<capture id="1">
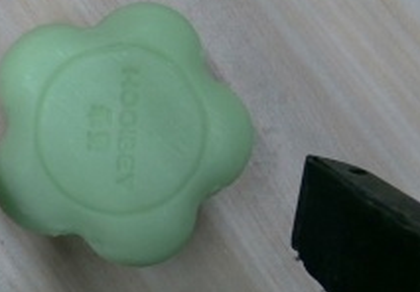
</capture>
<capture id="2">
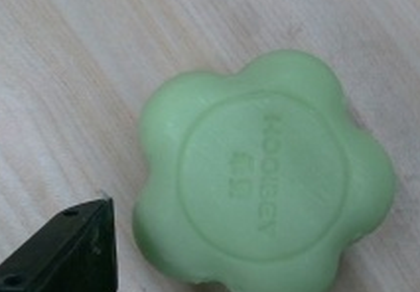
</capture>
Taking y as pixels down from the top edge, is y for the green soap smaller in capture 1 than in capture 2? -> yes
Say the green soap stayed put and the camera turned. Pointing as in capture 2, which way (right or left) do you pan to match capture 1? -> right
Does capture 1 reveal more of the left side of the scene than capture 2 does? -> no
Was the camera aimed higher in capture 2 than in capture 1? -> yes
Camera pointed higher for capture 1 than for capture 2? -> no
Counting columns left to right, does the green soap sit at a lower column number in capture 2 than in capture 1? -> no
